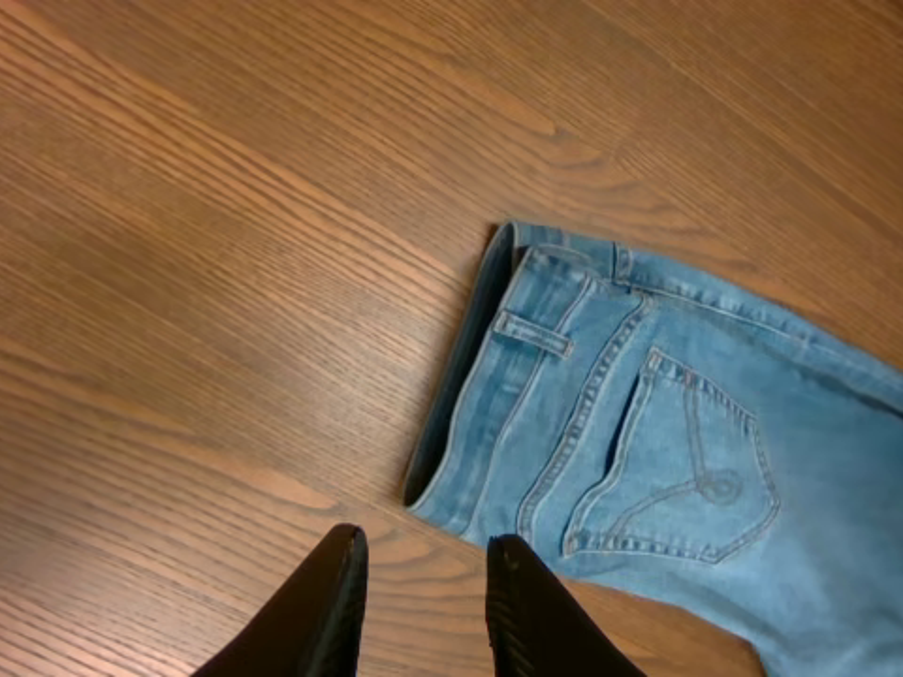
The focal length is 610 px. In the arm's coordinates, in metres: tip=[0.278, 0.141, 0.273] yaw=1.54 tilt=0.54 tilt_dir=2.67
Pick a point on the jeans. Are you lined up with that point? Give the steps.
Jeans: pixel (736, 476)
Spot straight below the gripper: (309, 407)
Error right in the image ≈ 0.306 m
Error up in the image ≈ -0.052 m
Image right, in the arm's axes = (cos(yaw), sin(yaw)) = (cos(1.54), sin(1.54)) = (0.031, 1.000)
Image up, in the arm's axes = (-sin(yaw), cos(yaw)) = (-1.000, 0.031)
Move = error right · image right + error up · image up = 0.306 · (0.031, 1.000) + (-0.052) · (-1.000, 0.031) = (0.061, 0.304) m
New position = tip + move = (0.278, 0.141) + (0.061, 0.304) = (0.339, 0.445) m
Distance to move = √(0.061² + 0.304²) = 0.310 m
Lined up (within 0.02 m)? 0.310 ≥ 0.02, so no
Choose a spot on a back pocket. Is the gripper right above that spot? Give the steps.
Back pocket: pixel (681, 501)
Spot straight below the gripper: (309, 407)
Error right in the image ≈ 0.260 m
Error up in the image ≈ -0.068 m
Image right, in the arm's axes = (cos(yaw), sin(yaw)) = (cos(1.54), sin(1.54)) = (0.031, 1.000)
Image up, in the arm's axes = (-sin(yaw), cos(yaw)) = (-1.000, 0.031)
Move = error right · image right + error up · image up = 0.260 · (0.031, 1.000) + (-0.068) · (-1.000, 0.031) = (0.076, 0.258) m
New position = tip + move = (0.278, 0.141) + (0.076, 0.258) = (0.354, 0.399) m
Distance to move = √(0.076² + 0.258²) = 0.269 m
Lined up (within 0.02 m)? 0.269 ≥ 0.02, so no
